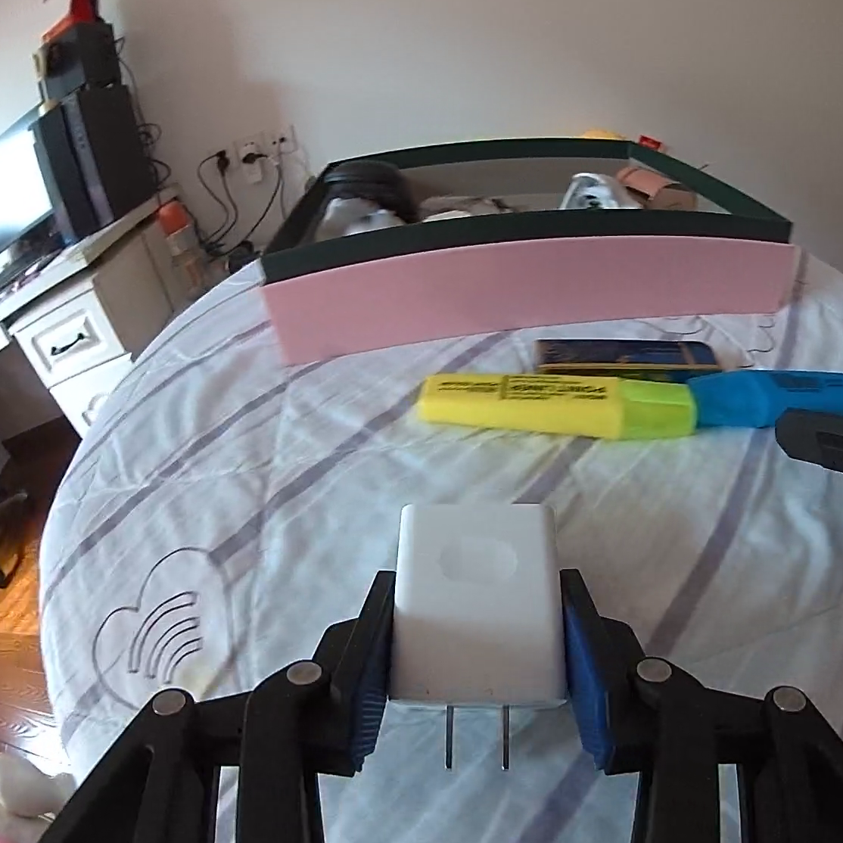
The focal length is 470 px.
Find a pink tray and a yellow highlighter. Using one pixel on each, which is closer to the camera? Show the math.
Pink tray: pixel (461, 291), depth ≈ 20.4 cm
Yellow highlighter: pixel (541, 404), depth ≈ 16.3 cm
Compare the depths: 16.3 < 20.4
Closer: yellow highlighter
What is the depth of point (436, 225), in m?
0.182
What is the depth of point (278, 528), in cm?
14.6
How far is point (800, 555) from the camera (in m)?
0.122
